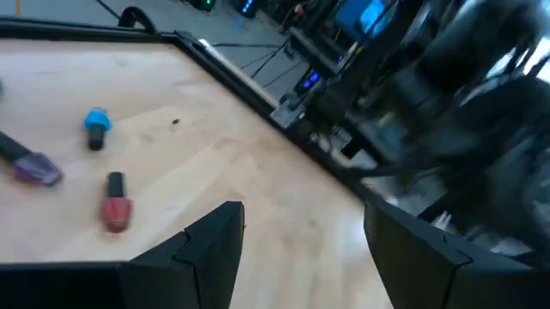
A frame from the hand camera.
For alignment with the red bottle at (115, 210), how should the TCP move sideways and vertically in the tool frame?
(1) right by 6.1 inches, then up by 2.9 inches
(2) right by 6.1 inches, then down by 2.9 inches
(3) left by 6.1 inches, then down by 2.9 inches
(4) left by 6.1 inches, then up by 2.9 inches
(3) left by 6.1 inches, then down by 2.9 inches
How far is the red bottle at (115, 210) in front of your fingers, counting only the gripper's forward direction?
(1) 6.7 inches
(2) 4.7 inches
(2) 4.7 inches
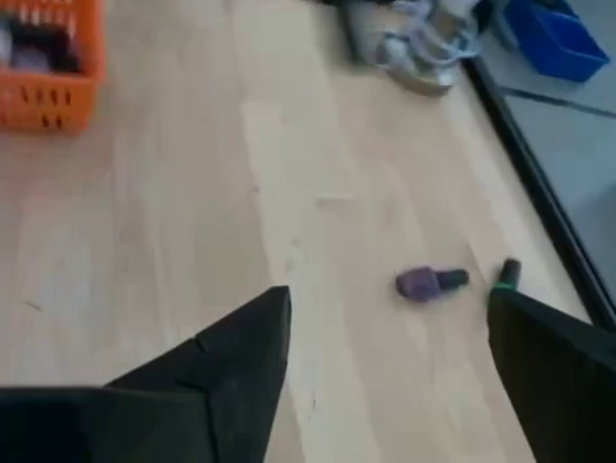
For alignment with the orange tray at (9, 81), how should the TCP move sideways and vertically in the tool frame?
(1) left by 7.5 inches, then up by 2.0 inches
(2) right by 7.5 inches, then down by 2.0 inches
(3) right by 7.5 inches, then up by 2.0 inches
(4) left by 7.5 inches, then down by 2.0 inches
(1) left by 7.5 inches, then up by 2.0 inches
How far is the orange tray at (9, 81) in front of your fingers, counting only the gripper's forward direction?
(1) 8.2 inches
(2) 3.8 inches
(3) 2.6 inches
(4) 5.6 inches
(4) 5.6 inches
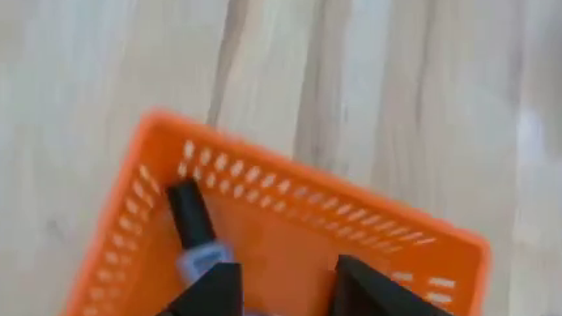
How far is the dark cap at (199, 240) in front of your fingers, counting only the gripper's forward direction?
(1) 2.8 inches
(2) 4.3 inches
(1) 2.8 inches
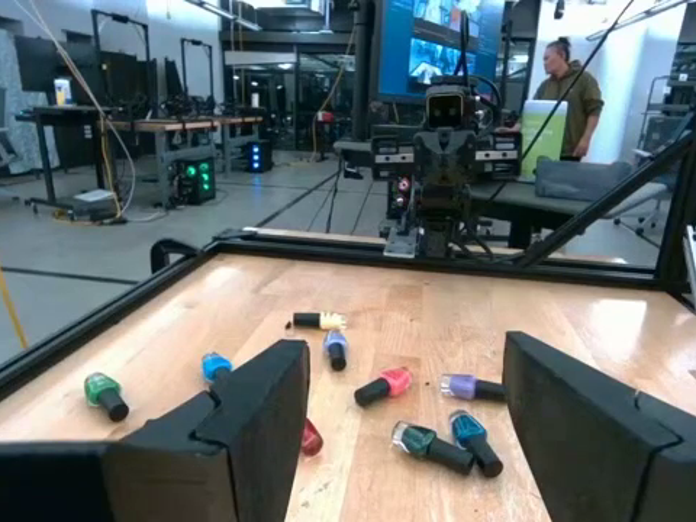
How far is the green bottle at (106, 392) in front of your fingers, counting only the gripper's forward direction?
(1) 13.3 inches
(2) 8.9 inches
(2) 8.9 inches
